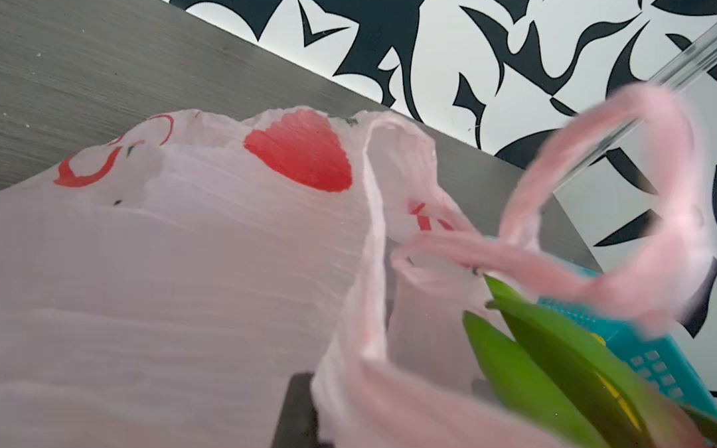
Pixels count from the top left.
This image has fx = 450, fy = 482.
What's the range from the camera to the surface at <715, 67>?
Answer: approx. 77.1 centimetres
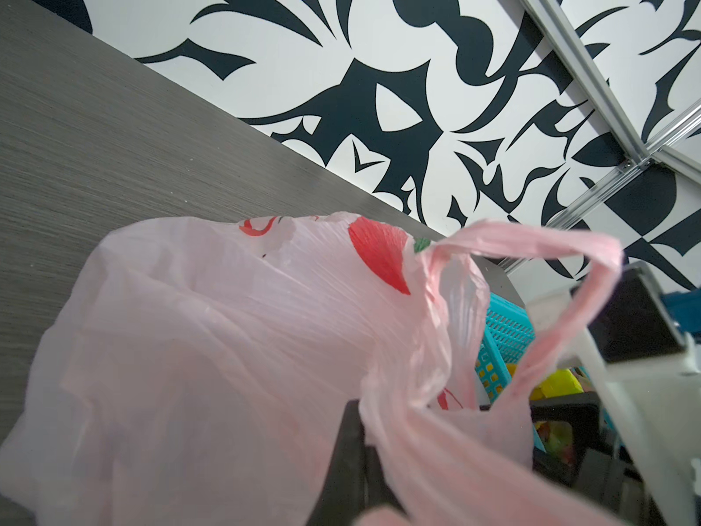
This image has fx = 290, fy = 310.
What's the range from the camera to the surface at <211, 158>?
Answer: approx. 38.9 centimetres
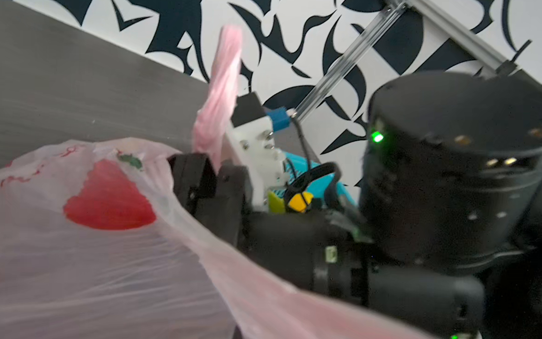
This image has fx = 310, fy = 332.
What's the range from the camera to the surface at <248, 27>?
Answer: approx. 71.0 centimetres
